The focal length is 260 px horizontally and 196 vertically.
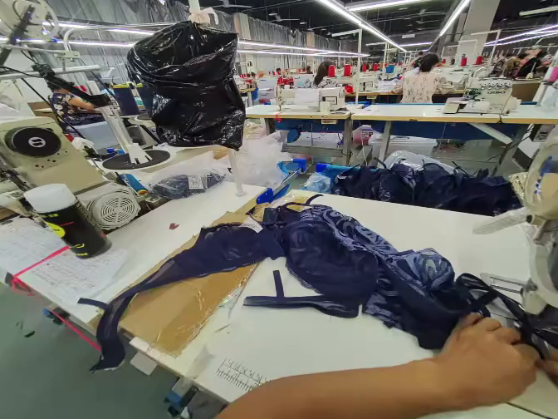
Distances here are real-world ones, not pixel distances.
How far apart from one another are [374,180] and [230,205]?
441 mm

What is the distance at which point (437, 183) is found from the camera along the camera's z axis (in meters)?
0.736

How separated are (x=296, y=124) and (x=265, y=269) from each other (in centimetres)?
209.4

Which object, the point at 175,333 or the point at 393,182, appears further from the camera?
the point at 393,182

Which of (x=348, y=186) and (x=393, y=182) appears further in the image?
(x=348, y=186)

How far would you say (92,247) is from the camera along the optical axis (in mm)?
552

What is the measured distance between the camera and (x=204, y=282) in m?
0.454

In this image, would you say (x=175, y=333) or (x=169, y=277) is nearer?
(x=175, y=333)

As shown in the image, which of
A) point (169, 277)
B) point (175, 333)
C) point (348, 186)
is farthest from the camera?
point (348, 186)

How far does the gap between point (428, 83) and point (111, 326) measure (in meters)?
3.496

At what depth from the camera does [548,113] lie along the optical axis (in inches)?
62.77

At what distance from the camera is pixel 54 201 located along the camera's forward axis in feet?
1.552

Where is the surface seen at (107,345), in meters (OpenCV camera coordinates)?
(-0.258, 0.267, 0.421)

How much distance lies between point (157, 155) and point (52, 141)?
0.677ft

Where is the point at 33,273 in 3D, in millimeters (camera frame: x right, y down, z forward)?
(-486, 167, 532)

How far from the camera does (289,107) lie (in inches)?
85.13

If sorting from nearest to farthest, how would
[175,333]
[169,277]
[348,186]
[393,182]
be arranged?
[175,333] → [169,277] → [393,182] → [348,186]

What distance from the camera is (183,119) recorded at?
18.46 inches

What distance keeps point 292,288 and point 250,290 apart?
2.62 inches

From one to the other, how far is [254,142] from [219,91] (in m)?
0.397

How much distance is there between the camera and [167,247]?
54.5 cm

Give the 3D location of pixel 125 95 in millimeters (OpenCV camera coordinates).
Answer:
(-449, -441, 716)

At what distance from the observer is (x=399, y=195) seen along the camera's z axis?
2.466ft
